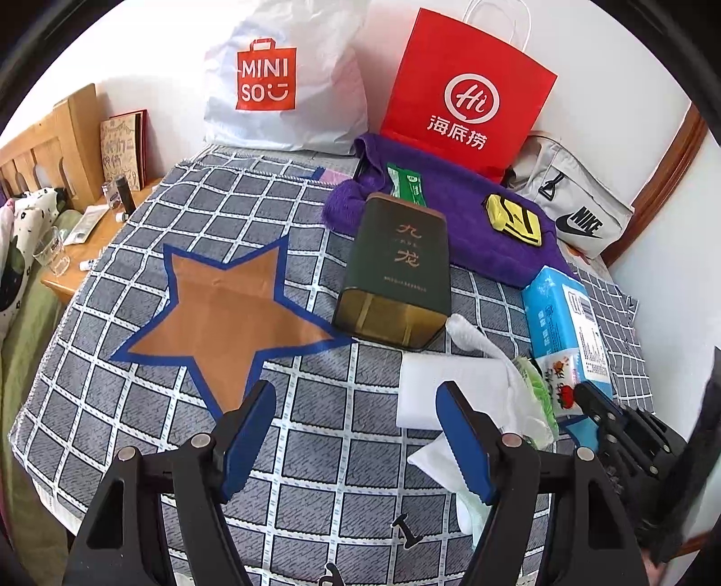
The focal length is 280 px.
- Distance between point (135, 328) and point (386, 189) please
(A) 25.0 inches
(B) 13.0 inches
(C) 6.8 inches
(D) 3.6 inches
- B
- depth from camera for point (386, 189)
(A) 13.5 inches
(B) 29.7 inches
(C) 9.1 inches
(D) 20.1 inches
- A
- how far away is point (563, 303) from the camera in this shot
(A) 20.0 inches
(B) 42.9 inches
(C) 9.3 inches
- C
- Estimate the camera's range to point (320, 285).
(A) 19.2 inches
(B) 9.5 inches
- B
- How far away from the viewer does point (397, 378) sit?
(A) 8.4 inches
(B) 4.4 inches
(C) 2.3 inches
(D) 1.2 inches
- A
